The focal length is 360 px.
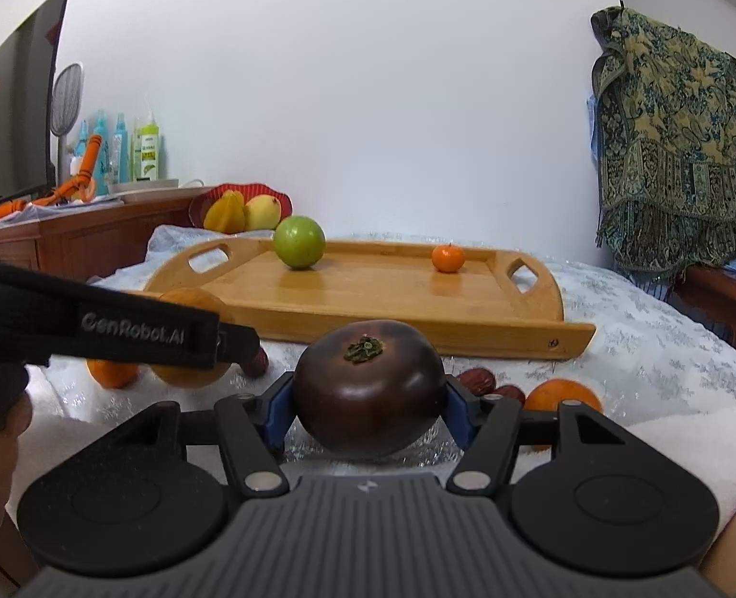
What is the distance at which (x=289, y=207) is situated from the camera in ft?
2.399

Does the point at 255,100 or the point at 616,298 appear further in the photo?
the point at 255,100

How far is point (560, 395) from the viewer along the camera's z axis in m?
0.148

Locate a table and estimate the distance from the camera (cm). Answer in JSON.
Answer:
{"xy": [651, 351], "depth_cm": 23.0}

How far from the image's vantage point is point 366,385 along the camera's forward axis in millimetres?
117

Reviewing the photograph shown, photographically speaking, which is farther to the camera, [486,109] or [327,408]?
[486,109]

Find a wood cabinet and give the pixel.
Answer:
[62,241]

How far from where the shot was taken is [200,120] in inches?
31.30

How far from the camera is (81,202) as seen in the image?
486mm

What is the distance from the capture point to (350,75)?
713mm

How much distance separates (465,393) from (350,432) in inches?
1.60

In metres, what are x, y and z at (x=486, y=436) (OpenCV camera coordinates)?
(0.027, 0.032, 0.075)

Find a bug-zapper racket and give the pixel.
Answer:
[67, 90]

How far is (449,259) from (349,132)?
0.518 meters

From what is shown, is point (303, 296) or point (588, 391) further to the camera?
point (303, 296)

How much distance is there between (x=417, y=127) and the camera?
729 mm

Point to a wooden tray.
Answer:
(373, 312)

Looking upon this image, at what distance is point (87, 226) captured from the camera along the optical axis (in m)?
0.425

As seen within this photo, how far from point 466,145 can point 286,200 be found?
419 mm

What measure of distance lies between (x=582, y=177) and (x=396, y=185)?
0.446 m

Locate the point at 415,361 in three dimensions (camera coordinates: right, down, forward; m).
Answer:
(0.017, 0.022, 0.124)
